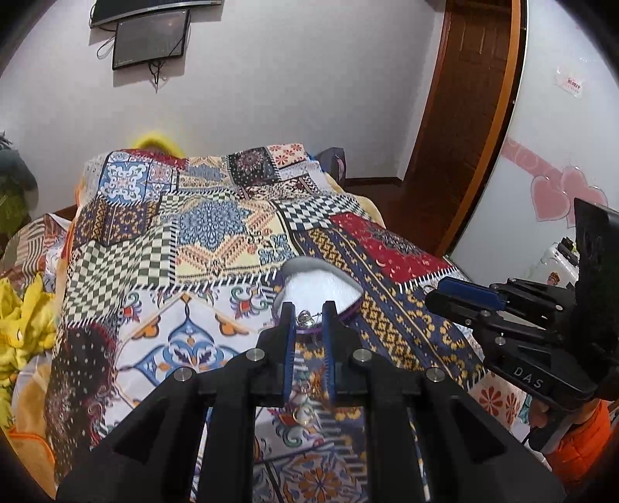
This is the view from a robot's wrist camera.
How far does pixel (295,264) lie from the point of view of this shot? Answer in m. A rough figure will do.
0.29 m
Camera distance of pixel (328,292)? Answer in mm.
268 mm
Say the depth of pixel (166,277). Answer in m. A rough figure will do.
0.26 m
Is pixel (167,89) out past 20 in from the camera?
yes
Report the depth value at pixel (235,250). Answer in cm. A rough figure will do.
32 cm
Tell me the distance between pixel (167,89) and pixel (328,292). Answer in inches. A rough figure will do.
54 in
